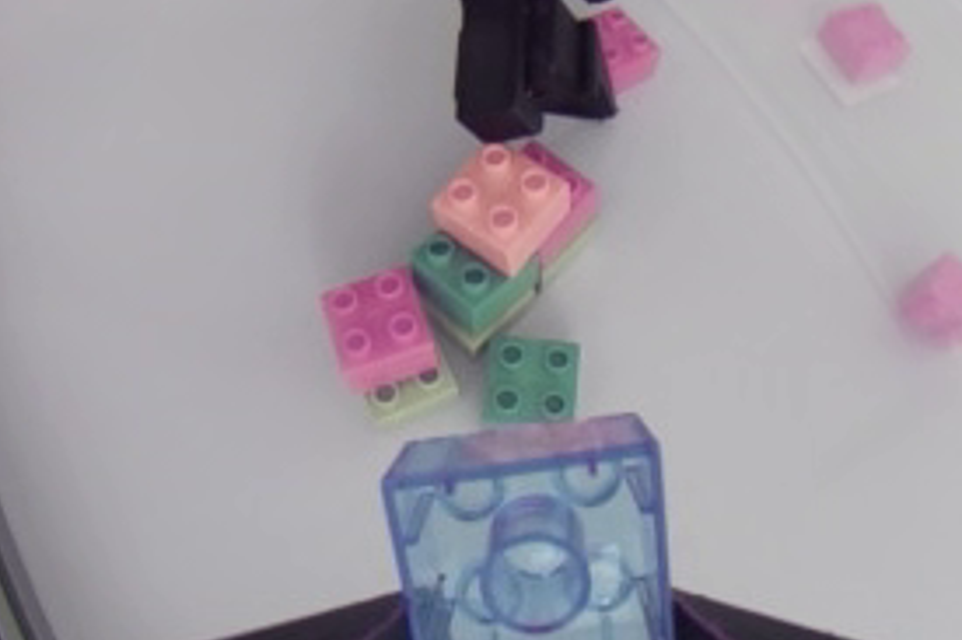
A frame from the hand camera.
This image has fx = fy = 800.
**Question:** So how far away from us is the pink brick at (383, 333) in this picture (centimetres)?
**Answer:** Depth: 25.1 cm.

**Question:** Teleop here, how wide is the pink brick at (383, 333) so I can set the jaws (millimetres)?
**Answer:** About 31 mm.

